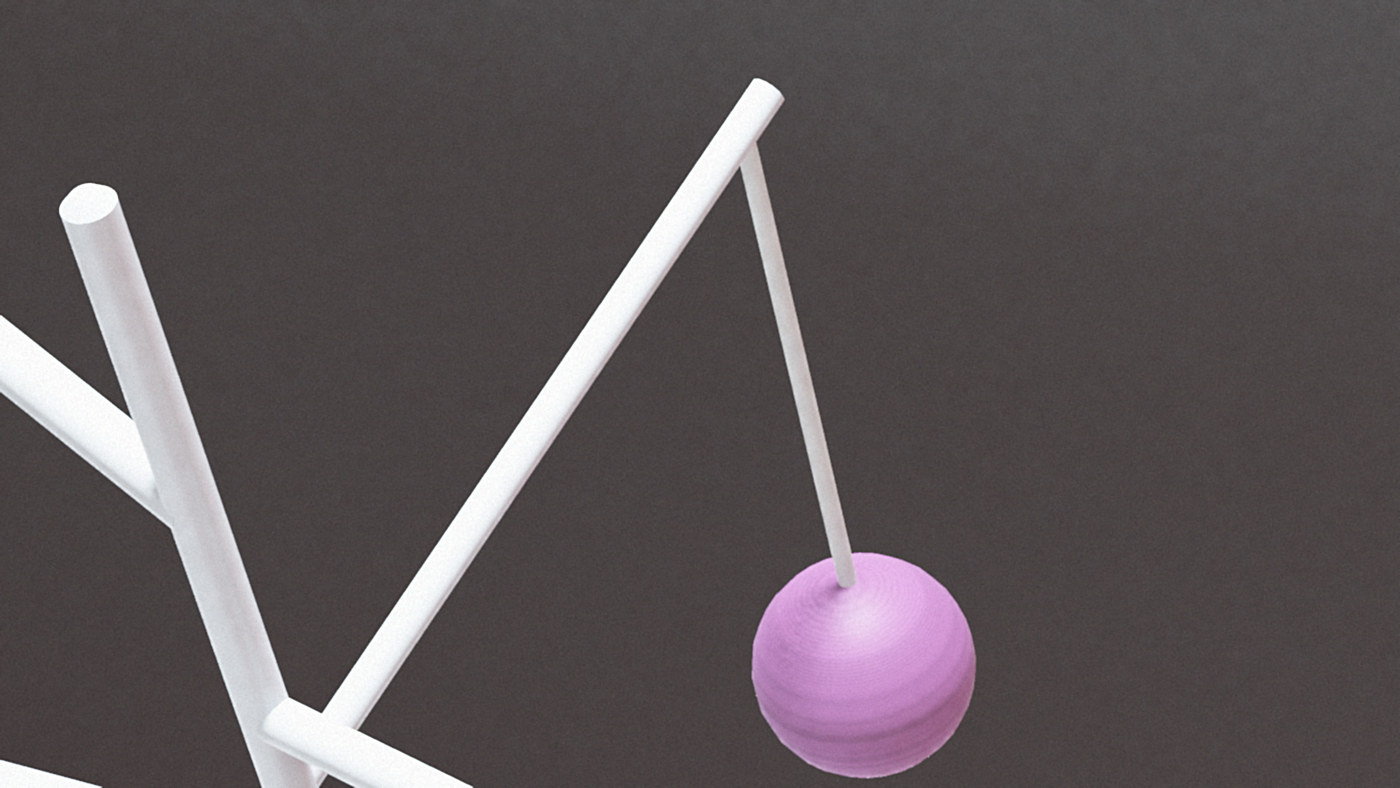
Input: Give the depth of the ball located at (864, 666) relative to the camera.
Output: Around 927 mm
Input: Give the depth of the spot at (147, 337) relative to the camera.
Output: Around 762 mm
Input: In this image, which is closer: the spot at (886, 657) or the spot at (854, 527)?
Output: The spot at (886, 657)
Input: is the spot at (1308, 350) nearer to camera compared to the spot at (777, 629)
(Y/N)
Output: N
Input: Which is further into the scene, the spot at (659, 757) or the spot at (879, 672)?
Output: The spot at (659, 757)
